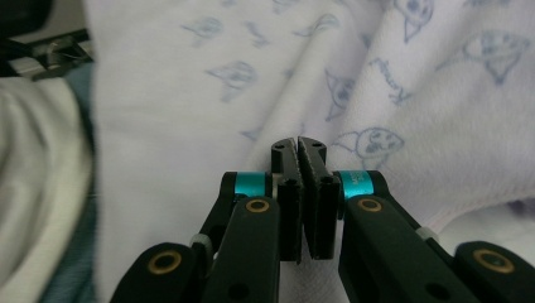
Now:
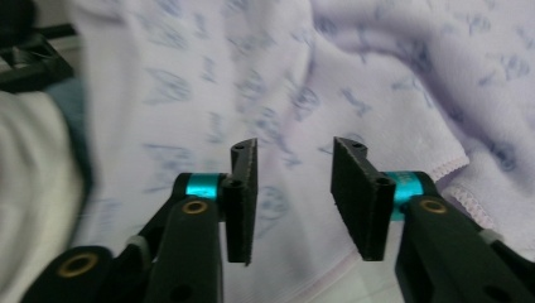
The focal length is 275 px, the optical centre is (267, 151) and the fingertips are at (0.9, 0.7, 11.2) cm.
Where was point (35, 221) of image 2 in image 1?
[46, 199]
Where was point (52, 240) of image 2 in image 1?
[63, 219]
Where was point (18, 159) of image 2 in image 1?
[31, 139]
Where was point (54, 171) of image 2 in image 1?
[66, 149]
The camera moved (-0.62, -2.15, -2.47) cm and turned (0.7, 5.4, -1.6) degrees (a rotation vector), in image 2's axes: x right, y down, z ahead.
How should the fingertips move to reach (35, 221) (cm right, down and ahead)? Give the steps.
In image 1: (46, 199)
Lens distortion: small
With the camera's turn undone = (46, 199) rotated by (-0.7, -5.4, 1.6) degrees = (-2, 200)
Shift in x = -2 − 35 = -37 px
Pixels from centre = -2 − 267 = -269 px
Depth = (focal length × move right − pixels from centre × move ahead) ÷ shift = (275 × (-0.62) − (-269) × (-2.47)) ÷ (-37) = (-170.5 − 664.43) ÷ (-37) = -834.93 ÷ (-37) = 22.6 cm
Right of the camera = (x − centre x) × depth ÷ focal length = (35 − 267) × 22.6 ÷ 275 = -19.1 cm
Down from the camera = (y − centre y) × depth ÷ focal length = (221 − 151) × 22.6 ÷ 275 = 5.8 cm
From the fingertips = (right, down, depth) − fingertips = (-19.1, 5.8, 22.6) − (0.9, 0.7, 11.2) = (-20.0, 5.1, 11.4) cm
Between the fingers? no
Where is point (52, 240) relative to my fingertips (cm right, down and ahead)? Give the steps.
In image 1: (63, 219)
Lens distortion: small
With the camera's turn undone = (63, 219) rotated by (-0.7, -5.4, 1.6) degrees = (17, 222)
Shift in x = 17 − 52 = -35 px
Pixels from centre = 17 − 267 = -250 px
Depth = (focal length × move right − pixels from centre × move ahead) ÷ shift = (275 × (-0.62) − (-250) × (-2.47)) ÷ (-35) = (-170.5 − 617.5) ÷ (-35) = -788 ÷ (-35) = 22.5 cm
Right of the camera ≈ -17.8 cm
Down from the camera ≈ 7.4 cm
From the fingertips = (right, down, depth) − fingertips = (-17.8, 7.4, 22.5) − (0.9, 0.7, 11.2) = (-18.7, 6.7, 11.3) cm
Between the fingers? no
